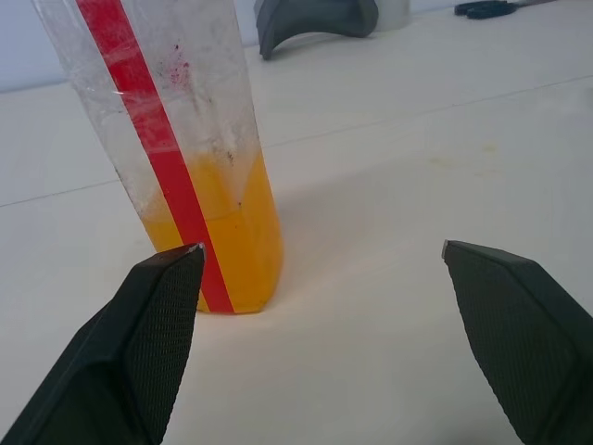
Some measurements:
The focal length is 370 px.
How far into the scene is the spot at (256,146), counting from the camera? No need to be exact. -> About 6 inches from the camera.
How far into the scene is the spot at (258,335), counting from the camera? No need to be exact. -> About 6 inches from the camera.
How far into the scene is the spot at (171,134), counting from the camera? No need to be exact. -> About 5 inches from the camera.
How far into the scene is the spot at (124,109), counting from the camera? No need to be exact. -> About 5 inches from the camera.
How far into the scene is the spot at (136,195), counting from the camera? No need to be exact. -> About 5 inches from the camera.
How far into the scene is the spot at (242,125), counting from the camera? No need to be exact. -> About 5 inches from the camera.
